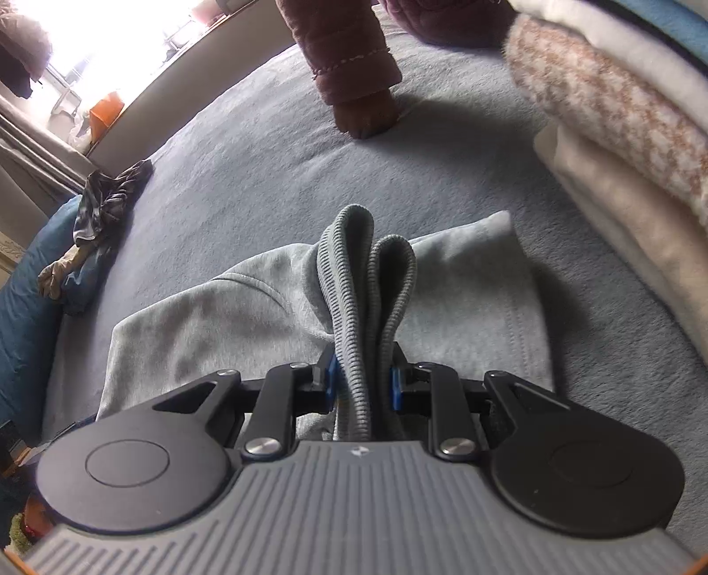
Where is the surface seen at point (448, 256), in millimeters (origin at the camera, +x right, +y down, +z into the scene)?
(58, -20, 217)

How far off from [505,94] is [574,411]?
33.9cm

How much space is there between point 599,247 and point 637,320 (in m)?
0.056

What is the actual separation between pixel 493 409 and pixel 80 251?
81.8 cm

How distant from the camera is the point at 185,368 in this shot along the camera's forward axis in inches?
10.18

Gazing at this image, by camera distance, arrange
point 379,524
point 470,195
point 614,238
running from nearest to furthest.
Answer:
1. point 379,524
2. point 614,238
3. point 470,195

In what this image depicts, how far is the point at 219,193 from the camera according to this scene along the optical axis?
444mm

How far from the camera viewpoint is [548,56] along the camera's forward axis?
114mm

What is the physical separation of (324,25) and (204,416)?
349 mm

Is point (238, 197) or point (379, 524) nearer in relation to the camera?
point (379, 524)

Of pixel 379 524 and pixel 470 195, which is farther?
pixel 470 195

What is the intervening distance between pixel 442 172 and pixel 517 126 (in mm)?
92

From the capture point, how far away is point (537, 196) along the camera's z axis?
0.218 meters

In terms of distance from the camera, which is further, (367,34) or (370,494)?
(367,34)

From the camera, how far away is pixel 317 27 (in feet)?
0.840

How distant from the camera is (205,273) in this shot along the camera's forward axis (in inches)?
14.20

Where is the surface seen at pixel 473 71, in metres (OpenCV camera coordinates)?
(0.137, -0.263, 0.326)

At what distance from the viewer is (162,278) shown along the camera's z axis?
0.411 m

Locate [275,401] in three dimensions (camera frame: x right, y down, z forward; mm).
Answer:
(-22, 29, 77)

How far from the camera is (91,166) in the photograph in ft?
4.044

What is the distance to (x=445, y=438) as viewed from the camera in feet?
0.205

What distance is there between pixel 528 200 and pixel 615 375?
0.141m

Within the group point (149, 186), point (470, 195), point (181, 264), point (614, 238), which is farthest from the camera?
point (149, 186)
